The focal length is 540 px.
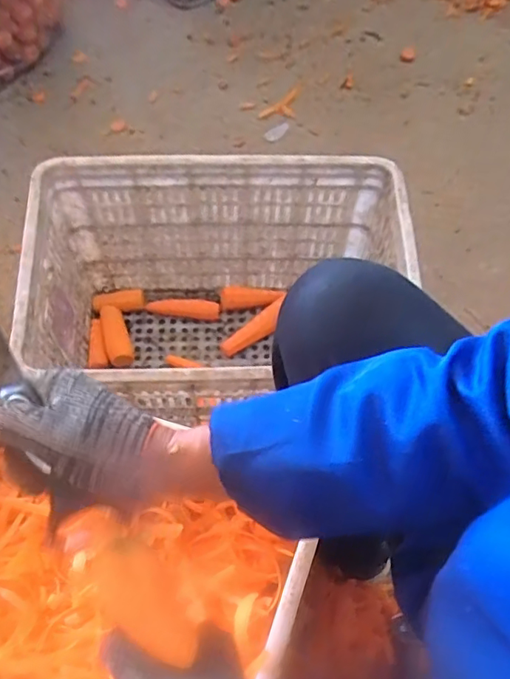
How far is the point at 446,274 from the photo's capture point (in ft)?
3.804

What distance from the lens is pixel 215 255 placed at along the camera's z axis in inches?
41.01

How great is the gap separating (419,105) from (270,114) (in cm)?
34.6

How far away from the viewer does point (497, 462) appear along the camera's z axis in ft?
1.030

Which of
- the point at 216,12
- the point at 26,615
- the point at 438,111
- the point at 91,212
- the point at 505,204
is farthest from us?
the point at 216,12

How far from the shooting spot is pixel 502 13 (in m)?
1.671

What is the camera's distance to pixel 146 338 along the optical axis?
3.420 ft

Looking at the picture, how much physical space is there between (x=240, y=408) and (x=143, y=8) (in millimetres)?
1560

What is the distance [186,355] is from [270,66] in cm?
82.4

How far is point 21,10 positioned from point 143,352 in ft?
2.763

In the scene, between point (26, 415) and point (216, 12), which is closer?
point (26, 415)

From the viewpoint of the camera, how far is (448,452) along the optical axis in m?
0.320

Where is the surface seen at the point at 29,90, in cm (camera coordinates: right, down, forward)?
(-49.3, -49.2, 139.3)

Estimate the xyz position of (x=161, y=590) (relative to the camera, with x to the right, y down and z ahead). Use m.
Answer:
(-0.065, 0.175, 0.338)

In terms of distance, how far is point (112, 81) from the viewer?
4.559 ft

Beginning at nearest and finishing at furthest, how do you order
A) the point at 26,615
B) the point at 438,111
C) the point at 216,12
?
the point at 26,615 → the point at 438,111 → the point at 216,12

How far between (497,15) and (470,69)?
0.782ft

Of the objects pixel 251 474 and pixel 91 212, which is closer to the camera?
pixel 251 474

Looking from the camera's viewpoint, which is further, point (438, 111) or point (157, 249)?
point (438, 111)

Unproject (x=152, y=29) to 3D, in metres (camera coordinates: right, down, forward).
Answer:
(-0.253, -0.697, 1.615)

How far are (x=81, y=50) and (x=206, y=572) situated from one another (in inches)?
55.00

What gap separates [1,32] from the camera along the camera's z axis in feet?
4.573

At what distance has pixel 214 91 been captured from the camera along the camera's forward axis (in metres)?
1.409
